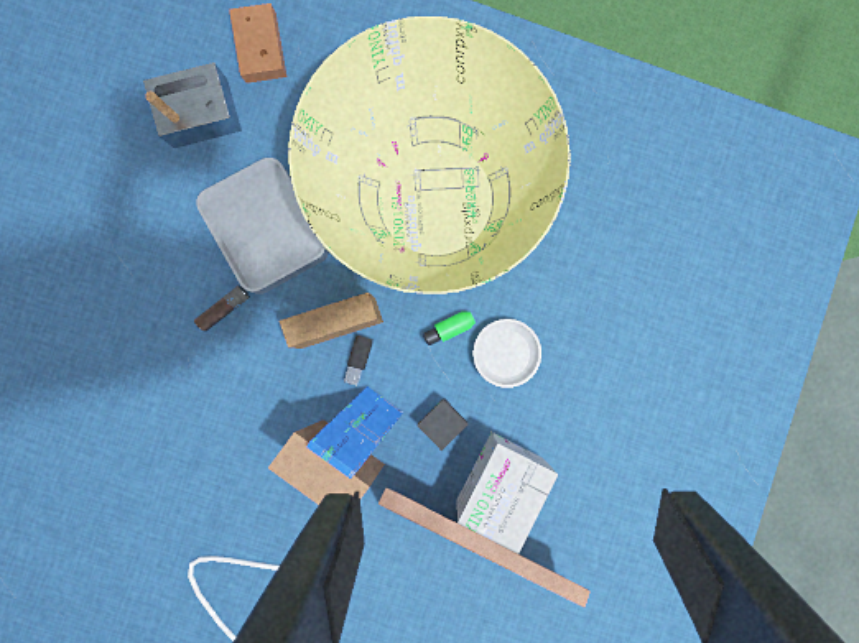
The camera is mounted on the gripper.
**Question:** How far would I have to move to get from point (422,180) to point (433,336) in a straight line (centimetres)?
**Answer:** Roughly 14 cm

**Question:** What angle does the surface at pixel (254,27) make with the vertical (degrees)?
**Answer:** Roughly 88 degrees

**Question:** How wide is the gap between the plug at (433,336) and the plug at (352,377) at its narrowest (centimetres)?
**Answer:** Roughly 5 cm

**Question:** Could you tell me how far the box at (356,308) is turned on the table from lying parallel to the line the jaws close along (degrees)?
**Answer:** Roughly 18 degrees

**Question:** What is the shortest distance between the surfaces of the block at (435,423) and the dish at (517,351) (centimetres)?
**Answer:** Roughly 4 cm

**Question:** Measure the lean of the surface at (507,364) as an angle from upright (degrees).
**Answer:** Roughly 90 degrees

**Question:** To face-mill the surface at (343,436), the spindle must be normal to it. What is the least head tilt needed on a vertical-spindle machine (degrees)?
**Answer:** Roughly 63 degrees

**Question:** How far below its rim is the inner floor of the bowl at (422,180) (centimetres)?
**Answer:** Roughly 9 cm

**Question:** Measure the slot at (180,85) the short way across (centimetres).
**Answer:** Roughly 1 cm

